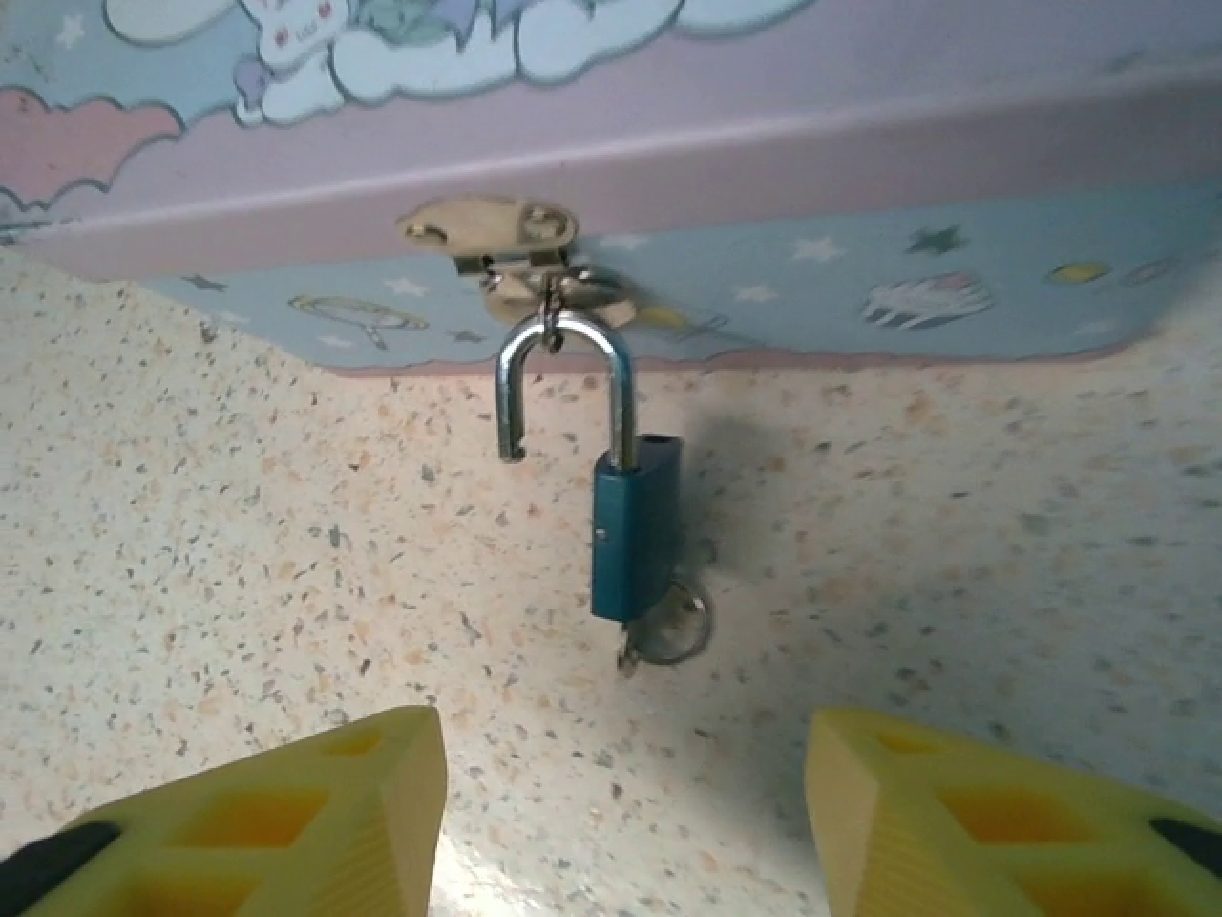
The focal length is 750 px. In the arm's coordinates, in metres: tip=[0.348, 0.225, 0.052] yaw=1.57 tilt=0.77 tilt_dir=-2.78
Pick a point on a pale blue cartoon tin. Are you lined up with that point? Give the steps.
Pale blue cartoon tin: at (802, 172)
Where the gripper would land if lowered vertically: (700, 719)
Error right in the picture ≈ 0.028 m
Error up in the picture ≈ 0.055 m
Picture right, in the arm's axes = (cos(yaw), sin(yaw)) = (cos(1.57), sin(1.57)) = (0.001, 1.000)
Picture up, in the arm's axes = (-sin(yaw), cos(yaw)) = (-1.000, 0.001)
Move = error right × picture right + error up × picture up = 0.028 × (0.001, 1.000) + 0.055 × (-1.000, 0.001) = (-0.055, 0.028) m
New position = tip + move = (0.348, 0.225) + (-0.055, 0.028) = (0.293, 0.253) m
Length of the move = √((-0.055)² + 0.028²) = 0.062 m
Lined up (within 0.02 m)? 0.062 ≥ 0.02, so no
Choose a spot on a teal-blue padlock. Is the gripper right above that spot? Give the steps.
Teal-blue padlock: at (632, 533)
Where the gripper would land if lowered vertically: (700, 719)
Error right in the picture ≈ -0.004 m
Error up in the picture ≈ 0.029 m
Picture right, in the arm's axes = (cos(yaw), sin(yaw)) = (cos(1.57), sin(1.57)) = (0.001, 1.000)
Picture up, in the arm's axes = (-sin(yaw), cos(yaw)) = (-1.000, 0.001)
Move = error right × picture right + error up × picture up = -0.004 × (0.001, 1.000) + 0.029 × (-1.000, 0.001) = (-0.029, -0.004) m
New position = tip + move = (0.348, 0.225) + (-0.029, -0.004) = (0.319, 0.221) m
Length of the move = √((-0.029)² + (-0.004)²) = 0.029 m
Lined up (within 0.02 m)? 0.029 ≥ 0.02, so no
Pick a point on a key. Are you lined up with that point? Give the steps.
Key: at (669, 627)
Where the gripper would land if lowered vertically: (700, 719)
Error right in the picture ≈ -0.006 m
Error up in the picture ≈ 0.016 m
Picture right, in the arm's axes = (cos(yaw), sin(yaw)) = (cos(1.57), sin(1.57)) = (0.001, 1.000)
Picture up, in the arm's axes = (-sin(yaw), cos(yaw)) = (-1.000, 0.001)
Move = error right × picture right + error up × picture up = -0.006 × (0.001, 1.000) + 0.016 × (-1.000, 0.001) = (-0.016, -0.006) m
New position = tip + move = (0.348, 0.225) + (-0.016, -0.006) = (0.332, 0.219) m
Length of the move = √((-0.016)² + (-0.006)²) = 0.017 m
Lined up (within 0.02 m)? 0.017 < 0.02, so yes
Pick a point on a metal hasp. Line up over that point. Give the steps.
Metal hasp: at (506, 237)
Where the gripper would land if lowered vertically: (700, 719)
Error right in the picture ≈ -0.007 m
Error up in the picture ≈ 0.059 m
Picture right, in the arm's axes = (cos(yaw), sin(yaw)) = (cos(1.57), sin(1.57)) = (0.001, 1.000)
Picture up, in the arm's axes = (-sin(yaw), cos(yaw)) = (-1.000, 0.001)
Move = error right × picture right + error up × picture up = -0.007 × (0.001, 1.000) + 0.059 × (-1.000, 0.001) = (-0.059, -0.007) m
New position = tip + move = (0.348, 0.225) + (-0.059, -0.007) = (0.289, 0.218) m
Length of the move = √((-0.059)² + (-0.007)²) = 0.059 m
Lined up before moving (within 0.02 m)? 0.059 ≥ 0.02, so no
